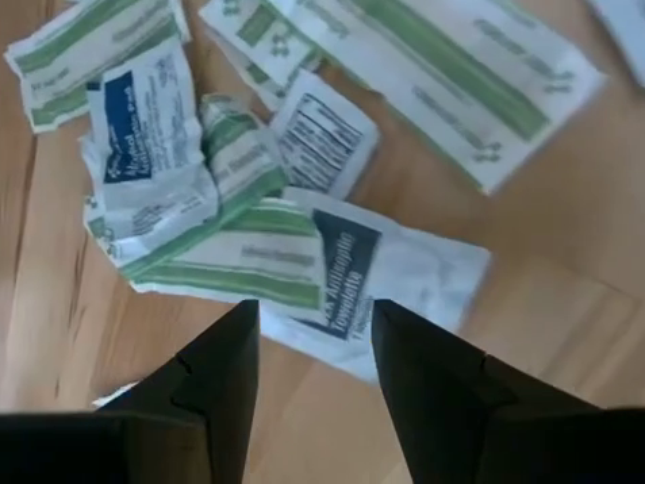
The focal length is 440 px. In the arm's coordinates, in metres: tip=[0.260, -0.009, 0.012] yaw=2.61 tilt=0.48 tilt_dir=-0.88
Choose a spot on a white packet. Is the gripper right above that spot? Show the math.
White packet: at (327, 133)
Going straight down, the gripper lands at: (351, 291)
Gap right in the image ≈ -0.009 m
Gap up in the image ≈ 0.046 m
Image right, in the arm's axes = (cos(yaw), sin(yaw)) = (cos(2.61), sin(2.61)) = (-0.862, 0.507)
Image up, in the arm's axes = (-sin(yaw), cos(yaw)) = (-0.507, -0.862)
Move = gap right * image right + gap up * image up = -0.009 * (-0.862, 0.507) + 0.046 * (-0.507, -0.862) = (-0.016, -0.044) m
New position = tip + move = (0.260, -0.009) + (-0.016, -0.044) = (0.244, -0.053) m
Distance to move = sqrt((-0.016)^2 + (-0.044)^2) = 0.047 m
Lined up (within 0.02 m)? 0.047 >= 0.02, so no
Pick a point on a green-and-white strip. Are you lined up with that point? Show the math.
Green-and-white strip: at (475, 70)
Going straight down, the gripper lands at: (351, 291)
Gap right in the image ≈ 0.028 m
Gap up in the image ≈ 0.059 m
Image right, in the arm's axes = (cos(yaw), sin(yaw)) = (cos(2.61), sin(2.61)) = (-0.862, 0.507)
Image up, in the arm's axes = (-sin(yaw), cos(yaw)) = (-0.507, -0.862)
Move = gap right * image right + gap up * image up = 0.028 * (-0.862, 0.507) + 0.059 * (-0.507, -0.862) = (-0.054, -0.037) m
New position = tip + move = (0.260, -0.009) + (-0.054, -0.037) = (0.206, -0.046) m
Distance to move = sqrt((-0.054)^2 + (-0.037)^2) = 0.065 m
Lined up (within 0.02 m)? 0.065 >= 0.02, so no
